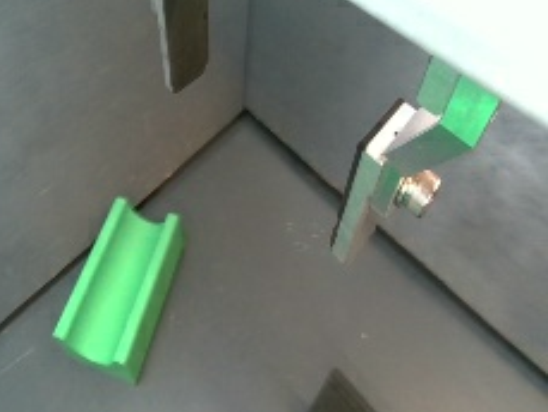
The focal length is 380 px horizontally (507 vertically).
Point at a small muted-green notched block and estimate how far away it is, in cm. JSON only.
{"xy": [120, 286], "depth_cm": 30.4}
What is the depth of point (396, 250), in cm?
33.8
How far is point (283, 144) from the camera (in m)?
0.398
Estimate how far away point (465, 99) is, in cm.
8.7
